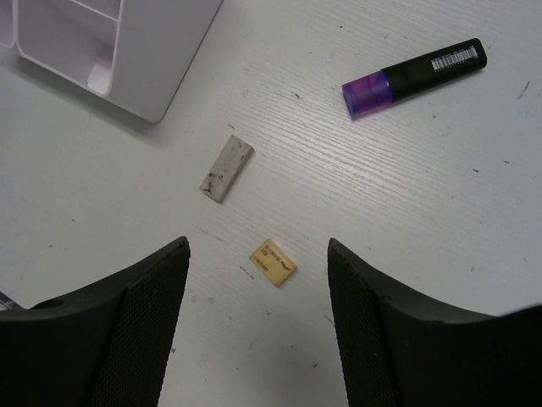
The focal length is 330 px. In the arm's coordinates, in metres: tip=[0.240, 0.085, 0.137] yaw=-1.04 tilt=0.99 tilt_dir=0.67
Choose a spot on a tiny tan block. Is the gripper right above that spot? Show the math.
Tiny tan block: at (269, 259)
Spot straight below the gripper: (293, 242)
Gap right in the picture ≈ -0.018 m
Gap up in the picture ≈ -0.014 m
Picture right, in the arm's axes = (cos(yaw), sin(yaw)) = (cos(-1.04), sin(-1.04)) = (0.506, -0.862)
Picture up, in the arm's axes = (-sin(yaw), cos(yaw)) = (0.862, 0.506)
Move = gap right × picture right + gap up × picture up = -0.018 × (0.506, -0.862) + (-0.014) × (0.862, 0.506) = (-0.021, 0.008) m
Target = tip + move = (0.240, 0.085) + (-0.021, 0.008) = (0.219, 0.093) m
Length of the move = √((-0.021)² + 0.008²) = 0.022 m
Lined up (within 0.02 m)? 0.022 ≥ 0.02, so no
